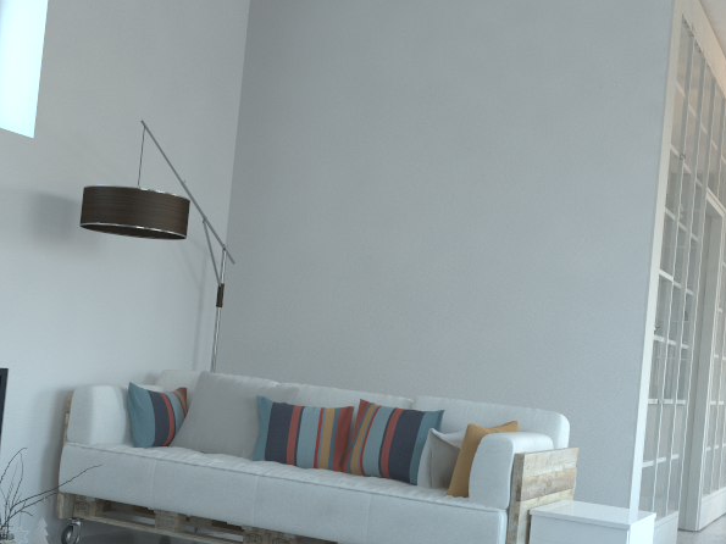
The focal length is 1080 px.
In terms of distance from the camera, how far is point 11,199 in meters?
4.70

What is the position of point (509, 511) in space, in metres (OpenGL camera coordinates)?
(0.55, -0.91, -4.06)

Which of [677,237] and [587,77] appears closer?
[587,77]

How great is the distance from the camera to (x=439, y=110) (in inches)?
241

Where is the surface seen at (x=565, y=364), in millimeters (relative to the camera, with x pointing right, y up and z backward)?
(1056, -482, -5640)

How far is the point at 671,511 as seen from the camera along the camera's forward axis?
21.7ft

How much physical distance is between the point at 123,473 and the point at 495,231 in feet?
7.88

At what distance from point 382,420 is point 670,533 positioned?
8.86 ft

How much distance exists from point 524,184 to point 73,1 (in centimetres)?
247

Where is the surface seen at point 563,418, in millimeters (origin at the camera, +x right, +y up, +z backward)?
(860, -633, -4637)

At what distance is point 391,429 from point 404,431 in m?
0.06

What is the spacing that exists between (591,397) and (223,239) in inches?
87.9

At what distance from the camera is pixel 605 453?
5.50 metres

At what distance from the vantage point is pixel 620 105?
5.68 m

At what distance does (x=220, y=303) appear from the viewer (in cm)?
591

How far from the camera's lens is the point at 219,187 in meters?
6.13

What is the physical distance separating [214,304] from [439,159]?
1514 millimetres

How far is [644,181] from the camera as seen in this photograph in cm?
558

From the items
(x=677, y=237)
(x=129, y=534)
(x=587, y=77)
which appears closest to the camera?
(x=129, y=534)

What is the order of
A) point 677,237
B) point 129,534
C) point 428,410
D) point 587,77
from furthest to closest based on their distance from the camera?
1. point 677,237
2. point 587,77
3. point 129,534
4. point 428,410

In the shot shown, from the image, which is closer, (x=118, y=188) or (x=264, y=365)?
(x=118, y=188)

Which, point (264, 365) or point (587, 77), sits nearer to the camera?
point (587, 77)

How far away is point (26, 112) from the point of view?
4.84 metres
